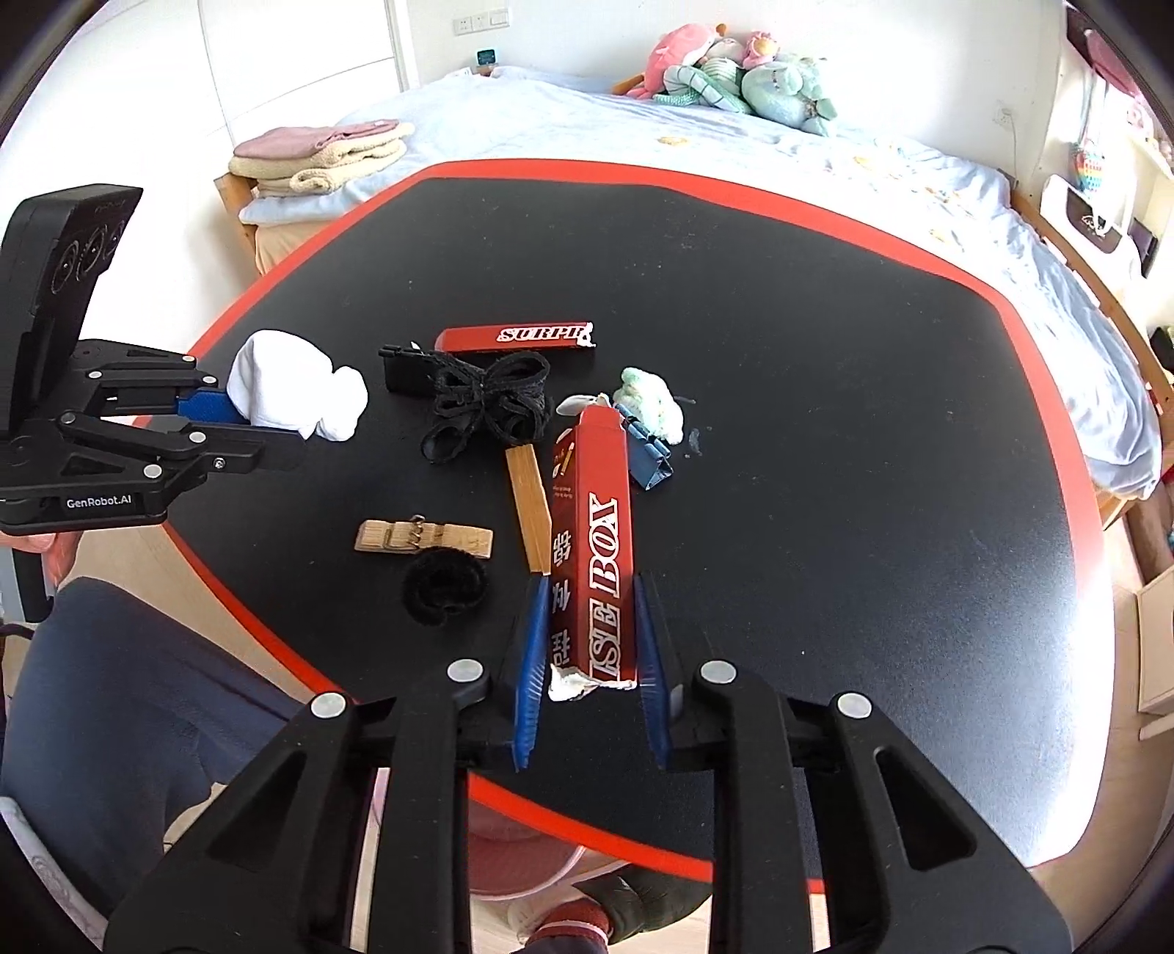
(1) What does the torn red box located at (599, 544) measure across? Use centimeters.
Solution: Best guess: 2.2 cm.
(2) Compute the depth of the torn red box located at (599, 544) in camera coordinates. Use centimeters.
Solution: 11.8 cm from the camera.
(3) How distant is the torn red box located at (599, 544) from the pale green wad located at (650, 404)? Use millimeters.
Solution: Around 85 mm, point to point.
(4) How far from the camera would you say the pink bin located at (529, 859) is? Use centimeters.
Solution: The pink bin located at (529, 859) sits about 34.9 cm away.
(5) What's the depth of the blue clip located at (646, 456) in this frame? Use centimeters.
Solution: Estimated at 17.4 cm.
